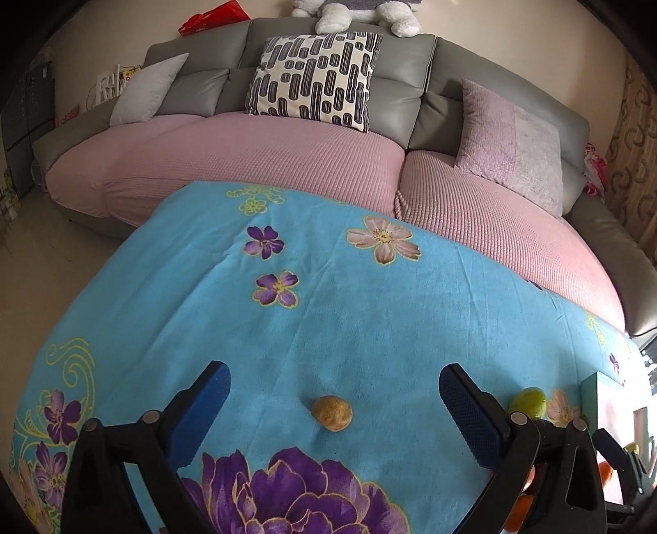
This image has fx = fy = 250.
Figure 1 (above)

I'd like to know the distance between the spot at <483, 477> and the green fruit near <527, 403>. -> Between the spot at <483, 477> and the green fruit near <527, 403>, the distance is 7.4 cm.
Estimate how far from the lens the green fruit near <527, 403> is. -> From the viewpoint of this photo, the green fruit near <527, 403> is 15.4 cm away.
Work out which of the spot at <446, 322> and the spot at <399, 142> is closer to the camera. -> Of the two, the spot at <446, 322> and the spot at <399, 142>, the one nearest the camera is the spot at <446, 322>.
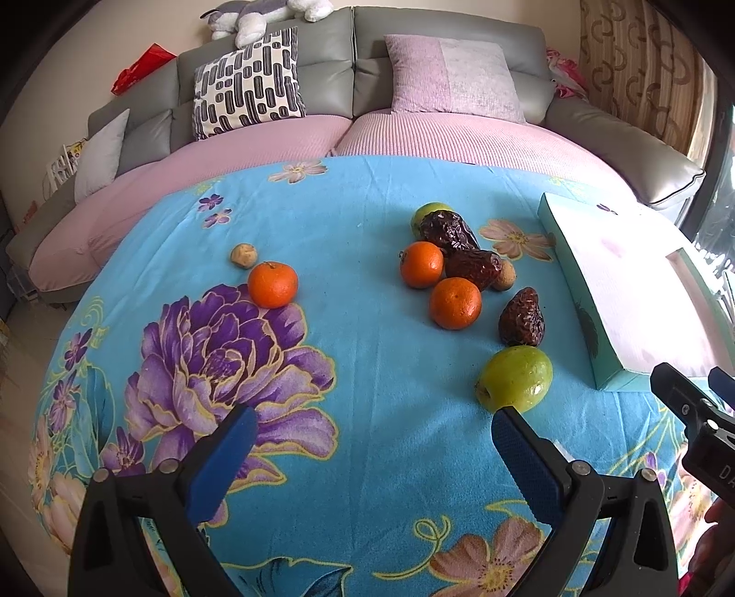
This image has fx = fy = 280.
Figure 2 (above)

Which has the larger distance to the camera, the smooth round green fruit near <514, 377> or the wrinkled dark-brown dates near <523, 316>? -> Measured from the camera, the farther of the smooth round green fruit near <514, 377> and the wrinkled dark-brown dates near <523, 316> is the wrinkled dark-brown dates.
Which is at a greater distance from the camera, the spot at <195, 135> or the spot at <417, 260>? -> Measured from the camera, the farther of the spot at <195, 135> and the spot at <417, 260> is the spot at <195, 135>.
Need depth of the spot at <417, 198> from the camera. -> The range from the camera to the spot at <417, 198> is 30.0 cm.
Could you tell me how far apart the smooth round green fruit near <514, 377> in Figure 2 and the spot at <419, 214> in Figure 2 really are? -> The vector from the smooth round green fruit near <514, 377> in Figure 2 to the spot at <419, 214> in Figure 2 has a length of 16.8 cm.
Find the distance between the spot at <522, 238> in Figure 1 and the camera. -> The spot at <522, 238> in Figure 1 sits 37.6 cm from the camera.
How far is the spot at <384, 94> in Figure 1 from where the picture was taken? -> The depth of the spot at <384, 94> in Figure 1 is 63.4 cm.
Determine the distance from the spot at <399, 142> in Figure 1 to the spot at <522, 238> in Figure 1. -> Taking depth into account, the spot at <399, 142> in Figure 1 and the spot at <522, 238> in Figure 1 are 55.3 cm apart.
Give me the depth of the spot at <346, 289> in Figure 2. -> Measured from the camera, the spot at <346, 289> in Figure 2 is 21.5 cm away.
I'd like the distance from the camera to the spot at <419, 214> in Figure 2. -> As far as I can tell, the spot at <419, 214> in Figure 2 is 24.0 cm from the camera.
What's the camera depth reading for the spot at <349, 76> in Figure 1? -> Along the camera's viewing axis, the spot at <349, 76> in Figure 1 is 53.2 cm out.
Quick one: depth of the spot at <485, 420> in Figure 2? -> The camera is separated from the spot at <485, 420> in Figure 2 by 14.8 cm.
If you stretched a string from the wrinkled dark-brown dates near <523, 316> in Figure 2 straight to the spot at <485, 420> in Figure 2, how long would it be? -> The 3D distance between the wrinkled dark-brown dates near <523, 316> in Figure 2 and the spot at <485, 420> in Figure 2 comes to 6.9 cm.
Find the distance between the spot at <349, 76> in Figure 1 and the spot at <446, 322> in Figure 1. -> The Euclidean distance from the spot at <349, 76> in Figure 1 to the spot at <446, 322> in Figure 1 measures 71.8 cm.
